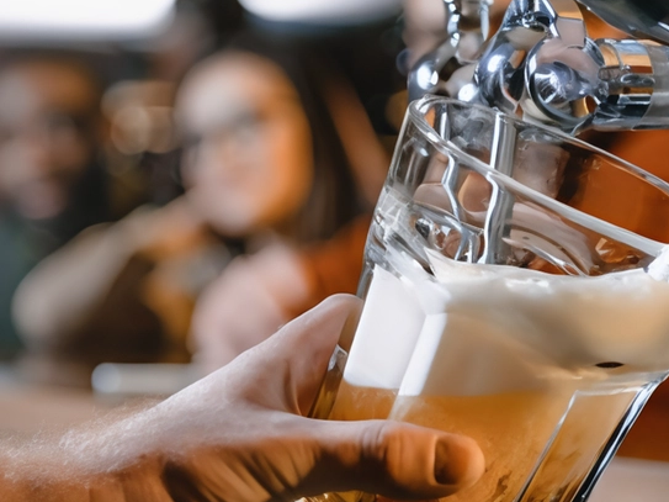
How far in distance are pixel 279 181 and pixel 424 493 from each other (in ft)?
7.60

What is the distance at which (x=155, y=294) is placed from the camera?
2660 mm

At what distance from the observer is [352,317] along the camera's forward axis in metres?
0.39

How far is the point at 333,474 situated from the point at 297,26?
380 centimetres

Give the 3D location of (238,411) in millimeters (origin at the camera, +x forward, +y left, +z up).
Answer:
(386, 27, -45)

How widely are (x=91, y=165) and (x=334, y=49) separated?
812 mm

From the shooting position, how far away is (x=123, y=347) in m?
2.52

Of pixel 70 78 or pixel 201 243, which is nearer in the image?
pixel 201 243

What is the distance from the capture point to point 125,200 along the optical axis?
4037 mm

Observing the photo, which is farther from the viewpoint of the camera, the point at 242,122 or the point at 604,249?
the point at 242,122

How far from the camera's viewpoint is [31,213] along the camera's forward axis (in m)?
3.20

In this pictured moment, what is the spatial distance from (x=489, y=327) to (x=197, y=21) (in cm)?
396

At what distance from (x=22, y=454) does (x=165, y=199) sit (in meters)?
3.58

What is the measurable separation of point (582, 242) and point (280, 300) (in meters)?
1.29

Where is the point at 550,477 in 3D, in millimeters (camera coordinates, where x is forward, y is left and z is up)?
(359, -56, -59)

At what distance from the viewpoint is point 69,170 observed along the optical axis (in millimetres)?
3226

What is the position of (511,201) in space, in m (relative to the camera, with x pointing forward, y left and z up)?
(0.34, -0.04, 0.01)

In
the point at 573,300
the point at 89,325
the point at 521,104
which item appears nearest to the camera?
the point at 573,300

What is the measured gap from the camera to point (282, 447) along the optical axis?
35 cm

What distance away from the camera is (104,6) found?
4.35m

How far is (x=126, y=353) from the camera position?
2.32 m

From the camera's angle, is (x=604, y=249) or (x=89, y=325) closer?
(x=604, y=249)

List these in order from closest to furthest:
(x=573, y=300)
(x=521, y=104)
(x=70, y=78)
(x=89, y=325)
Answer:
1. (x=573, y=300)
2. (x=521, y=104)
3. (x=89, y=325)
4. (x=70, y=78)
